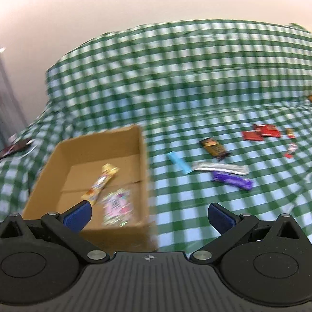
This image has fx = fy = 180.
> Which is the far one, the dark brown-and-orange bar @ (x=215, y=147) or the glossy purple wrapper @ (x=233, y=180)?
the dark brown-and-orange bar
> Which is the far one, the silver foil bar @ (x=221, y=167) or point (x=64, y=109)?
point (x=64, y=109)
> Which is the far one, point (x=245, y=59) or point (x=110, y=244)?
point (x=245, y=59)
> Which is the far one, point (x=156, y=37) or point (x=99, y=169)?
point (x=156, y=37)
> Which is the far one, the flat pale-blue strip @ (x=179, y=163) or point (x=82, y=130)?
point (x=82, y=130)
